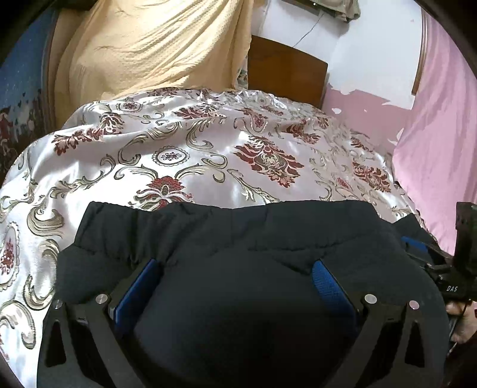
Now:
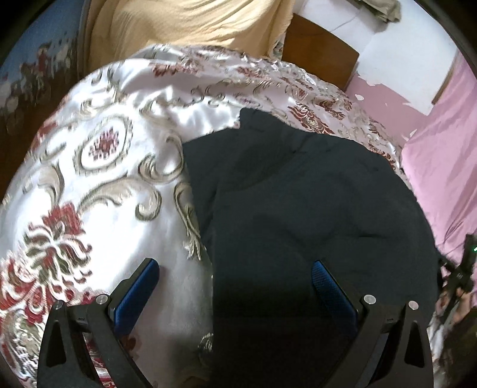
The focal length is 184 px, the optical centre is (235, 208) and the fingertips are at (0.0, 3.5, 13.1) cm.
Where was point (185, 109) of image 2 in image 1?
[87, 190]
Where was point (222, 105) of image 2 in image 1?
[129, 174]
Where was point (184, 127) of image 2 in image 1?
[72, 223]
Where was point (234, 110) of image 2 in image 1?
[143, 177]
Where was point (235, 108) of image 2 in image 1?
[146, 174]
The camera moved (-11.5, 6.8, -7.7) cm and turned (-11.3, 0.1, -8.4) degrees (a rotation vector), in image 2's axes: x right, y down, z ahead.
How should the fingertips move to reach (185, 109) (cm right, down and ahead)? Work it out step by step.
In image 1: (87, 190)
Lens distortion: too large to triangulate
Estimated depth: about 25.2 cm
Right of the camera: about -7.8 cm
Down from the camera: about -15.4 cm
Offset = (right, down, depth) - fingertips = (-7.8, -15.4, 25.2) - (0.0, 3.5, 13.1) = (-7.8, -18.9, 12.1) cm
Between the fingers? no
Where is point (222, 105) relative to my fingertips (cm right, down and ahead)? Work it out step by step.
In image 1: (129, 174)
Lens distortion: too large to triangulate
Estimated depth: about 28.7 cm
Right of the camera: about -2.3 cm
Down from the camera: about -17.9 cm
Offset = (right, down, depth) - fingertips = (-2.3, -17.9, 28.7) - (0.0, 3.5, 13.1) = (-2.3, -21.4, 15.6) cm
Between the fingers? no
